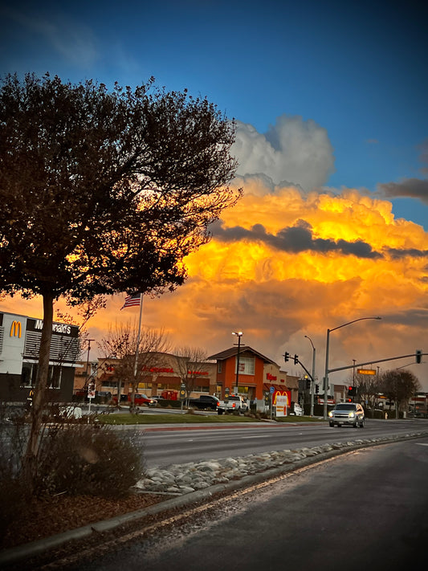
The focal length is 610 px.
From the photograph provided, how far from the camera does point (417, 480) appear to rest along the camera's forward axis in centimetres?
1345

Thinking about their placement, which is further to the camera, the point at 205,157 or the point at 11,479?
the point at 205,157

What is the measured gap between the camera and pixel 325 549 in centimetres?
670

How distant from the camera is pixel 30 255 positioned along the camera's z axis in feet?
24.8

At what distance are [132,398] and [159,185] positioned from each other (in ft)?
88.5

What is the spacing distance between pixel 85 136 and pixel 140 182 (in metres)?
1.01

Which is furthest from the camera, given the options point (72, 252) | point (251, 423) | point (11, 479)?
point (251, 423)

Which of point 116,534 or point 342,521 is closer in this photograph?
point 116,534

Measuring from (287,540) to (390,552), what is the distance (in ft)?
3.78

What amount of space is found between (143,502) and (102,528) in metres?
1.72

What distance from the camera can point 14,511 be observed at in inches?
233

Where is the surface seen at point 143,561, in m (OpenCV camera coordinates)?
(-0.69, 2.71, 5.93)

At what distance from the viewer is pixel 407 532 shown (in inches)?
306

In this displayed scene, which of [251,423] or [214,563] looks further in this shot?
[251,423]

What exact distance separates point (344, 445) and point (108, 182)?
17.1 meters

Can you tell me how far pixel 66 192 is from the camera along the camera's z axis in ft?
24.8

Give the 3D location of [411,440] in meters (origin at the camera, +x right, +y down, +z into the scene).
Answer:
(9.93, 7.79, 30.42)

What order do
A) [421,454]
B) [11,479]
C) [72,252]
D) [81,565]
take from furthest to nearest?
[421,454], [72,252], [11,479], [81,565]

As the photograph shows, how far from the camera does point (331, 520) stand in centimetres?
833

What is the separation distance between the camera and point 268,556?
631 cm

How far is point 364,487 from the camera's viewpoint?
11.9 meters

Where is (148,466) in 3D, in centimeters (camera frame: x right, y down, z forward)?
(-144, 402, 1340)

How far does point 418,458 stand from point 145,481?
39.1 feet
